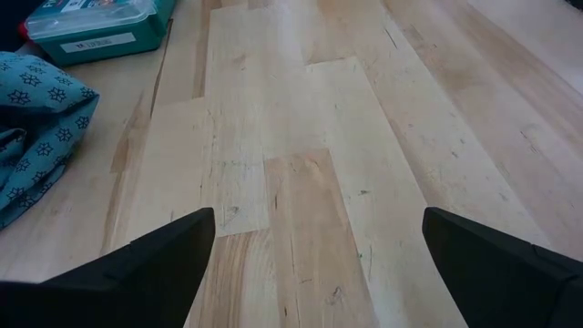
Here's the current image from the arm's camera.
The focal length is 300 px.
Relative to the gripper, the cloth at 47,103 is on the left.
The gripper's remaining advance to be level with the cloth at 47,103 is 96 mm.
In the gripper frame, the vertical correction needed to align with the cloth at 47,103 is 29 mm up.
